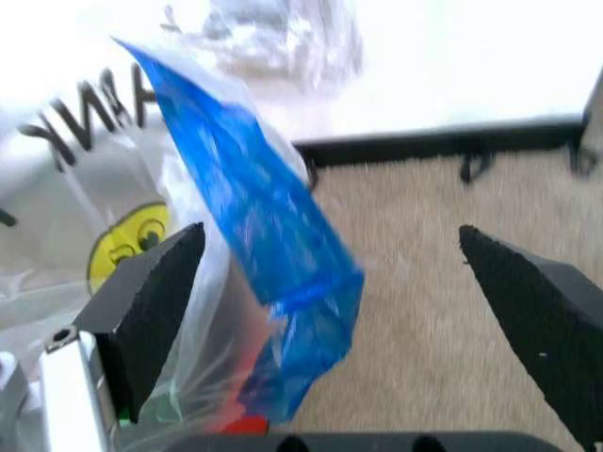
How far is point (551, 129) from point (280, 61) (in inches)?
19.34

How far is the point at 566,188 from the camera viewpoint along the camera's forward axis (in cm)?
51.7

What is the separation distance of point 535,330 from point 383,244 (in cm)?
43.1

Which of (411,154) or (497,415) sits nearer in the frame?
(497,415)

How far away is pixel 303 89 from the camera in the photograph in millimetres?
544

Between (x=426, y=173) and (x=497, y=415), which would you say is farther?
(x=426, y=173)

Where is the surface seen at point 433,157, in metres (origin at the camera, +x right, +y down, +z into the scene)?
(0.263, -0.102, 0.594)

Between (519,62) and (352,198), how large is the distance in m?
0.312

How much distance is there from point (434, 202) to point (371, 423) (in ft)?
1.024

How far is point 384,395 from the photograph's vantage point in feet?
1.266

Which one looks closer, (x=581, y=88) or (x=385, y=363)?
(x=385, y=363)

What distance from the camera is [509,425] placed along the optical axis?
1.141 ft

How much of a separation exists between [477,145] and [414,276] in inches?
9.96

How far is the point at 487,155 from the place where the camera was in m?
0.574

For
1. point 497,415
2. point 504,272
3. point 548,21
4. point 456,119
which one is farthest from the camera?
point 456,119

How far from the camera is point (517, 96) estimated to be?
1.690ft

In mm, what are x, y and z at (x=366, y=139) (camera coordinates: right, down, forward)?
(131, -126, 586)

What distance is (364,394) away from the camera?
0.391 meters

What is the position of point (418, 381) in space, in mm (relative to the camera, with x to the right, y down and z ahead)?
(154, 148, 389)

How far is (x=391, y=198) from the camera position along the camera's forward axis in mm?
563

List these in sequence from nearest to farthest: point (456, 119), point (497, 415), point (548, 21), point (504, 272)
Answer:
point (504, 272) → point (497, 415) → point (548, 21) → point (456, 119)

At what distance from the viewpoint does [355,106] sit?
55.3 cm

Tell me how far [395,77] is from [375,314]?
11.76 inches
